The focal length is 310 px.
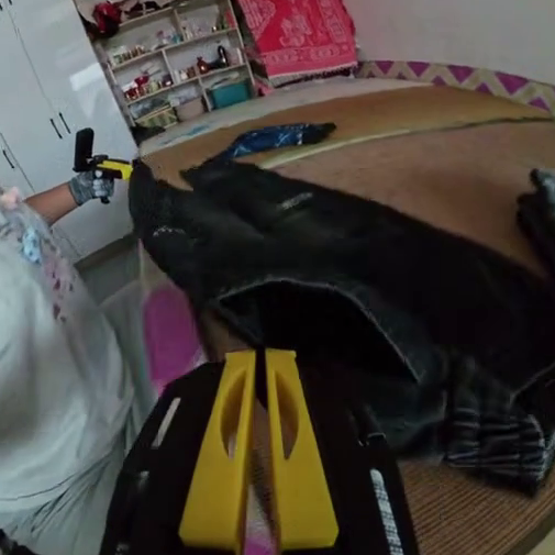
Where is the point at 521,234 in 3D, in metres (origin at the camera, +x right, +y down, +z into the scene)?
(0.573, -0.133, 0.618)

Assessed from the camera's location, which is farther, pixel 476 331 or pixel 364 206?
pixel 364 206

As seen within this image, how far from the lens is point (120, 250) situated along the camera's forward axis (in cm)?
326.0

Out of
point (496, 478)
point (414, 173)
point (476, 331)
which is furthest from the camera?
point (414, 173)

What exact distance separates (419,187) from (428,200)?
84mm

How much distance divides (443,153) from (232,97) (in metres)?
3.342

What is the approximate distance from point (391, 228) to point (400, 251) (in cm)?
8.8

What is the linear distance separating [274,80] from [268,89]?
13.3cm

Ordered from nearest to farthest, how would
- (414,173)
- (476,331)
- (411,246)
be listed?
(476,331), (411,246), (414,173)

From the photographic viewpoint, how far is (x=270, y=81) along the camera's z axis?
3.303 m

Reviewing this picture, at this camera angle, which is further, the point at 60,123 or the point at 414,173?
the point at 60,123

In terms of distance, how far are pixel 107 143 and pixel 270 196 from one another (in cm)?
289.3

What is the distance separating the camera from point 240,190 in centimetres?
98.7

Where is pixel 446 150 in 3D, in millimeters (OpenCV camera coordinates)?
(638, -512, 1070)

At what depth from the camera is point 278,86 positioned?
3.379 meters

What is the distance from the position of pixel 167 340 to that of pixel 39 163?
3.389m

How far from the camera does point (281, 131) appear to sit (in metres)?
1.354

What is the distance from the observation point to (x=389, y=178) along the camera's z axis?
92.5 cm

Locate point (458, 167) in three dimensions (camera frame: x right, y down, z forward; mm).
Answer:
(599, -392, 935)

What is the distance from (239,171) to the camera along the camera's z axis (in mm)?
1119

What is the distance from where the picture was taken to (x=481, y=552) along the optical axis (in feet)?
0.680

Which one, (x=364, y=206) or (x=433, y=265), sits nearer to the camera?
(x=433, y=265)

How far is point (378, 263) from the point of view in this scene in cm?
56.7
